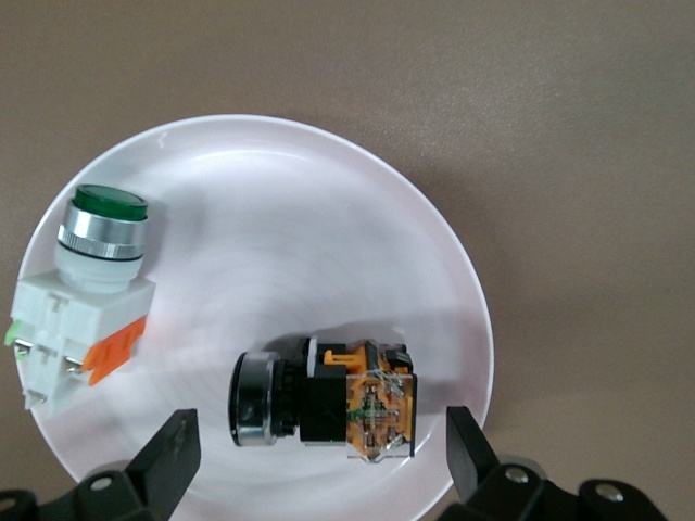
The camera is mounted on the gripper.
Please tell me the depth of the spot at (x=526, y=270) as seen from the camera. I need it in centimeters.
16.7 centimeters

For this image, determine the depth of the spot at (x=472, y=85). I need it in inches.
6.1 inches

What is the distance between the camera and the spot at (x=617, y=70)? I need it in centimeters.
15.0 centimeters

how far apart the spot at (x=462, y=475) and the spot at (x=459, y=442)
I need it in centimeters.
1.0 centimeters

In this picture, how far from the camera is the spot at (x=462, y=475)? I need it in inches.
5.1 inches

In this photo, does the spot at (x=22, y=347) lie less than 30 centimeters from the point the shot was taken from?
yes

